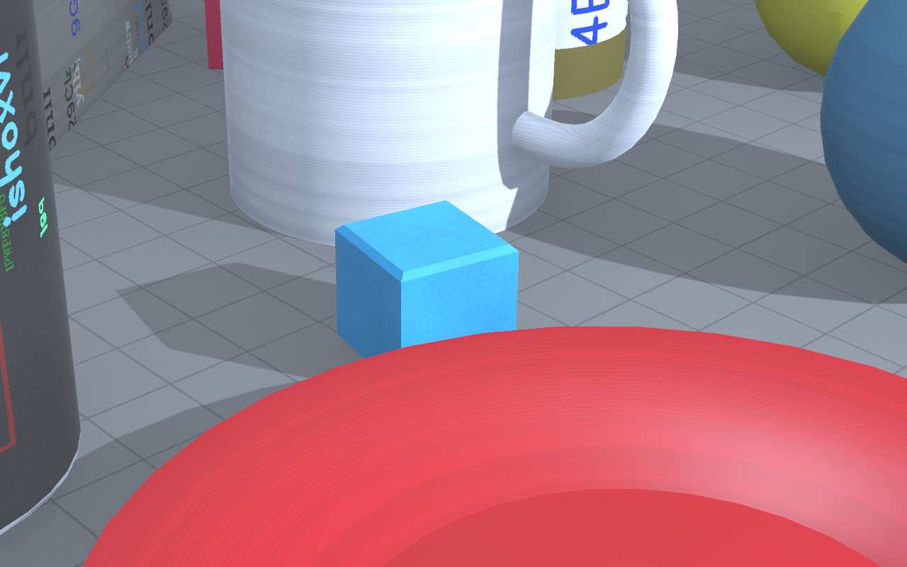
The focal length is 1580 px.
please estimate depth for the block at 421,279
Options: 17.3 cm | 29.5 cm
29.5 cm
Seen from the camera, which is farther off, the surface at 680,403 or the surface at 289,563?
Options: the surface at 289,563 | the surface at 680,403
the surface at 680,403
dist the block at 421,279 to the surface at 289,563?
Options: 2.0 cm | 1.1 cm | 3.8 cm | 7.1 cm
7.1 cm
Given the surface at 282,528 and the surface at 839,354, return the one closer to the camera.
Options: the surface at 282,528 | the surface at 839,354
the surface at 282,528
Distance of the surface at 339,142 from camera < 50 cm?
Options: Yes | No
Yes
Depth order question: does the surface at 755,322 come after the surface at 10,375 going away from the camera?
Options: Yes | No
Yes
